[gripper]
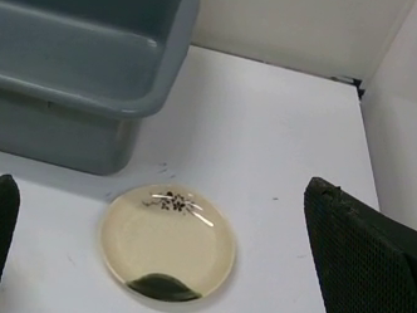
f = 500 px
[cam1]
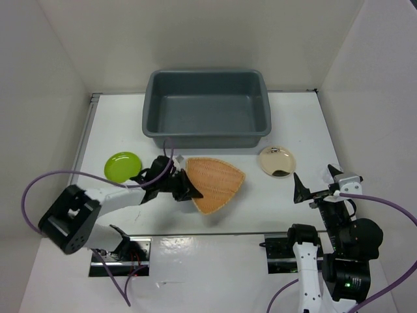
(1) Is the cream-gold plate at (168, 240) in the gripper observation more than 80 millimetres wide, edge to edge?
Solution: yes
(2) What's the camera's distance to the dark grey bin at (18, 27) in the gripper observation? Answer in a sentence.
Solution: It's 787 millimetres away.
